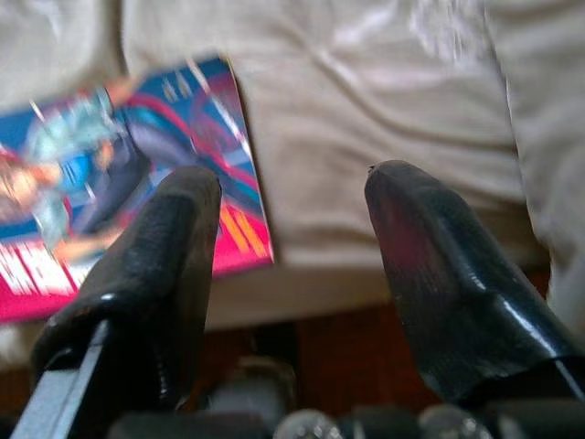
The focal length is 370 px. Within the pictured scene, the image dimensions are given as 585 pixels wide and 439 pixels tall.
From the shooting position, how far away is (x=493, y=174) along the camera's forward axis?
9.19 inches

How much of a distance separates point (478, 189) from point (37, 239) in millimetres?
299

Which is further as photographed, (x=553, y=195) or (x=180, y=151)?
(x=180, y=151)

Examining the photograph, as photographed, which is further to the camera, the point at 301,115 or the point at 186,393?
the point at 301,115

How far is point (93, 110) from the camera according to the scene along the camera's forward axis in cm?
26.3

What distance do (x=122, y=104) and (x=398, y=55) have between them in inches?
7.72

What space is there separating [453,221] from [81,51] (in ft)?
0.99

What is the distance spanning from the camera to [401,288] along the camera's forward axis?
0.08 meters

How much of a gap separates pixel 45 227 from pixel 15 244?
0.078 ft

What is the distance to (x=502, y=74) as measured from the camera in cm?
23.2

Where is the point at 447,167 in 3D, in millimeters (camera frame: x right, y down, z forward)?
(103, -32, 237)

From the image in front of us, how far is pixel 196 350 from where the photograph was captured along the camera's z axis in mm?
72

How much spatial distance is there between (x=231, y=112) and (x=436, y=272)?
21.5cm

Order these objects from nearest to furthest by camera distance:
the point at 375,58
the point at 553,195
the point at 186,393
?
the point at 186,393
the point at 553,195
the point at 375,58

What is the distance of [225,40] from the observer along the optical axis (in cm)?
26.4

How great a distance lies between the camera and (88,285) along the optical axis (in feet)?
0.20

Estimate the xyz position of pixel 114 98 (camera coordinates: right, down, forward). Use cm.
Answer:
(-12.5, -8.5, 26.3)

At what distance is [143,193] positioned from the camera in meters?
0.25

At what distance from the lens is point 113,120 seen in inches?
10.24

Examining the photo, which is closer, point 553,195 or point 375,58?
point 553,195

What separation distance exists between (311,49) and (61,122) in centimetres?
18.6

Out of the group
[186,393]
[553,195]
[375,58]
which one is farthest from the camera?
[375,58]

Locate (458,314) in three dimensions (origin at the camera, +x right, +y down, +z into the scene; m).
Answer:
(0.028, 0.016, 0.060)
